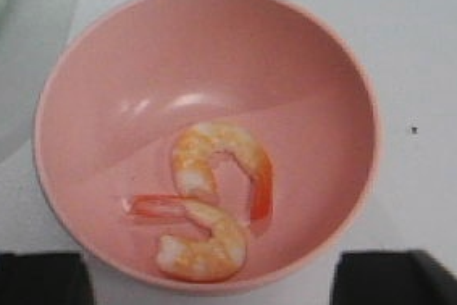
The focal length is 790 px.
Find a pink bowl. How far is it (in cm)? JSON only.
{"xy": [196, 52], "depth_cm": 35.6}
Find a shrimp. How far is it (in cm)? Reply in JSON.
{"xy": [192, 260], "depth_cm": 31.6}
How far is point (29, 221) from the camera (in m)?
0.35
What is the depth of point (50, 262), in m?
0.11
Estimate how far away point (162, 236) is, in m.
0.33
